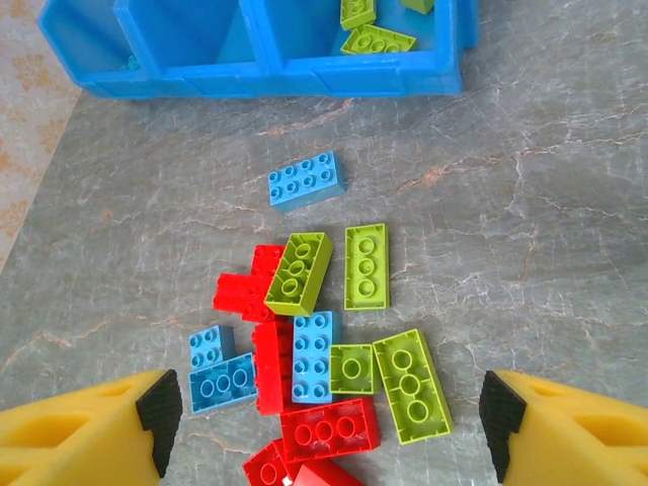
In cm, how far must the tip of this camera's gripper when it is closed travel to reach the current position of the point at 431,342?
19.6

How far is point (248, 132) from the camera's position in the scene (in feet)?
1.334

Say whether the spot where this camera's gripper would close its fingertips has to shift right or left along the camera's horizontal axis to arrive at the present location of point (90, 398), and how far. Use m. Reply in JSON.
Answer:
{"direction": "left", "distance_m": 0.045}

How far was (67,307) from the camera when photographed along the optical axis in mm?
449

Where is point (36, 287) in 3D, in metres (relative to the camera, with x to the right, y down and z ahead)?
(-0.361, 0.059, 0.485)

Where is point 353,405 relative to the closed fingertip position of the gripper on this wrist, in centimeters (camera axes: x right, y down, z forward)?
(1.7, 7.7, 17.4)

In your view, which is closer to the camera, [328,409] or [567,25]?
[328,409]

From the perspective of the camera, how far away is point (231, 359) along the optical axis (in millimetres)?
308

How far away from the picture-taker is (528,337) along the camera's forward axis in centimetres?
24.8

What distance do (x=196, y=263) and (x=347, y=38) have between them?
255 millimetres

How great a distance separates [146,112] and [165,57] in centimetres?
11.5

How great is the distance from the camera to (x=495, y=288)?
10.42 inches

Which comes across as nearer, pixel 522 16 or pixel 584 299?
pixel 584 299

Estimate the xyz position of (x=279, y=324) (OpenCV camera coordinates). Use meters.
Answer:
(-0.036, 0.064, 0.297)

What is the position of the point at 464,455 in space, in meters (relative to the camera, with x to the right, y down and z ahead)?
(0.085, 0.134, 0.244)

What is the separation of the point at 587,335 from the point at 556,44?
21.5 centimetres

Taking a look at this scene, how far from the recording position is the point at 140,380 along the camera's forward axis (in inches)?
3.26

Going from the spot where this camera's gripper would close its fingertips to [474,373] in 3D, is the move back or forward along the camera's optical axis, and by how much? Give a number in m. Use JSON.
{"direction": "forward", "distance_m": 0.162}

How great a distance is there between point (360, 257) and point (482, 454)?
0.150 m

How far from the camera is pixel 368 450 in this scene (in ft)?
0.811

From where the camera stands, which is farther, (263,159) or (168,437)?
(263,159)

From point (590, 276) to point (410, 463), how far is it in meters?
0.165

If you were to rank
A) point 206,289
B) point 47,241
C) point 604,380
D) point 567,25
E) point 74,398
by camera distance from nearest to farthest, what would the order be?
point 74,398 → point 604,380 → point 567,25 → point 206,289 → point 47,241

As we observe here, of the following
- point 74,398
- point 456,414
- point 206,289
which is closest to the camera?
point 74,398

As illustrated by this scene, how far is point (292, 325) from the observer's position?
0.309 m

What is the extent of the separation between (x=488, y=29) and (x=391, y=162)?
0.446 ft

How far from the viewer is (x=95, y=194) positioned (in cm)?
48.9
